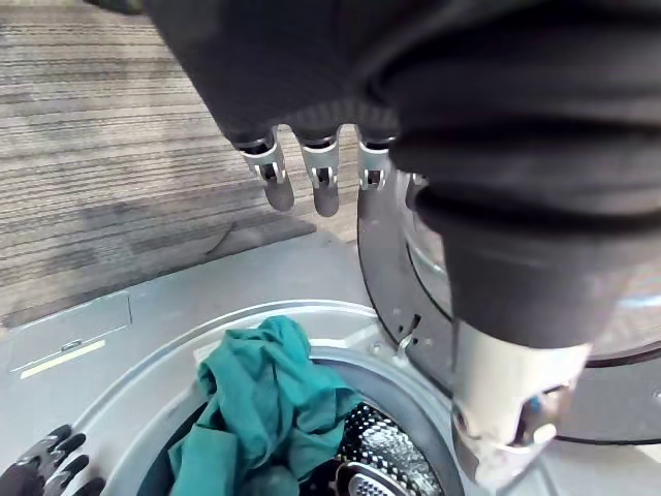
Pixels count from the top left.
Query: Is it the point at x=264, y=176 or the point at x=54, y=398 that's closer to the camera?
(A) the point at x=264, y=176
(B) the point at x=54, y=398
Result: A
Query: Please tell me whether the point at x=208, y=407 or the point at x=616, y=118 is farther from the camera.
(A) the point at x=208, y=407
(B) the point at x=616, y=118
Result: A
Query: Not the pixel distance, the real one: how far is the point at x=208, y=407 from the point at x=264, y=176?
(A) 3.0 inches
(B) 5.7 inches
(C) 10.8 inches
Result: C
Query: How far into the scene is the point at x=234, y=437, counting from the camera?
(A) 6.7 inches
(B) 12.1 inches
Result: B
